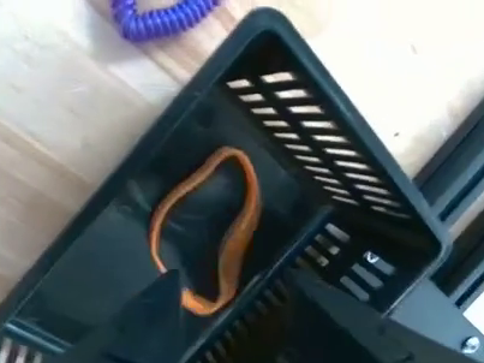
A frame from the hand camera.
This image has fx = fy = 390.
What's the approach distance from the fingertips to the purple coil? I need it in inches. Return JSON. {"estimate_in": 2.2}
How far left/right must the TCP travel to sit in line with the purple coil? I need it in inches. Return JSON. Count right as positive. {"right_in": -1.0}
